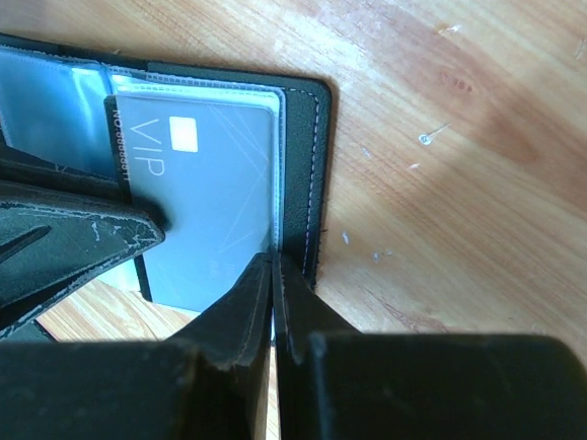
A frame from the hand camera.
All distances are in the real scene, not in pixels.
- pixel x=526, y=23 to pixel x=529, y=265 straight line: 5.9 centimetres.
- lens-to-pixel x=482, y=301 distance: 12.6 centimetres.
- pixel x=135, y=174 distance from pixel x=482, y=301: 11.6 centimetres.
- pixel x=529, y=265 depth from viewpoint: 11.5 centimetres.
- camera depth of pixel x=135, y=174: 14.6 centimetres.
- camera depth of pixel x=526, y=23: 9.2 centimetres.
